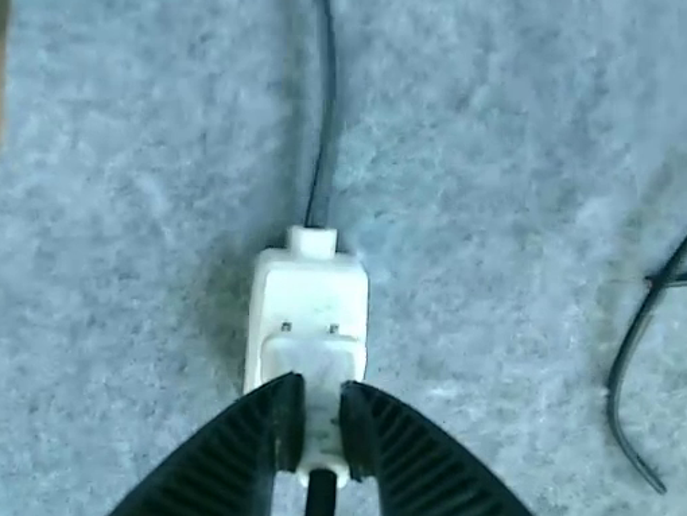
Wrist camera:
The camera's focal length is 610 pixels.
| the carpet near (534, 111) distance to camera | 16.3 centimetres. |
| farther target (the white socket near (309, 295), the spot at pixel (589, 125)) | The spot at pixel (589, 125). |
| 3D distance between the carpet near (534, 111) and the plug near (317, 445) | 10.4 centimetres. |
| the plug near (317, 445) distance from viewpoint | 12.1 centimetres. |
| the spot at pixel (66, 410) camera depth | 16.7 centimetres. |
